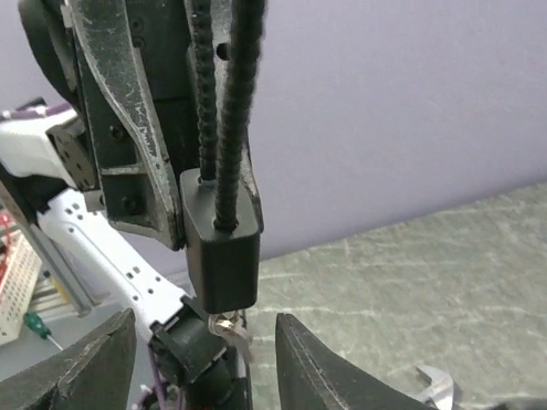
What forward distance along the gripper's pointing direction separates the fingertips from the black ribbed hose near [228, 196] in cm? Answer in JSON.
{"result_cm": 1.2}
What is the lateral distance, with direction, from the gripper tips to the black ribbed hose near [228, 196] in cm? Answer in JSON. Count right as positive.
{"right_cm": 0.7}
